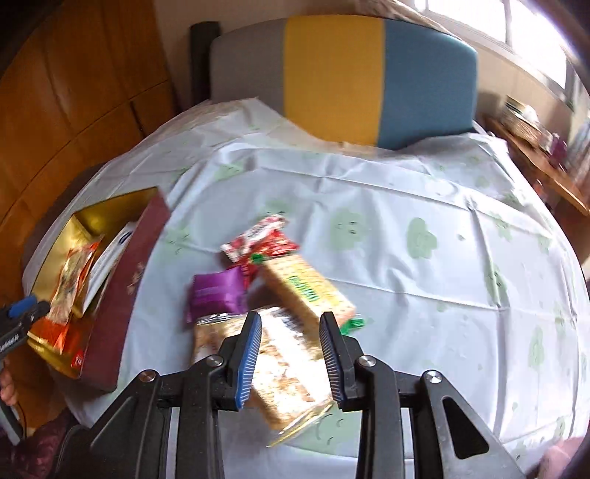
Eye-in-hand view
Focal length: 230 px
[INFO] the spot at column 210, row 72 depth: 73.2 centimeters.
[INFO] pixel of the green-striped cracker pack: column 305, row 287
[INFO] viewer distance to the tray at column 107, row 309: 17.1 centimeters.
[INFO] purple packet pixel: column 218, row 290
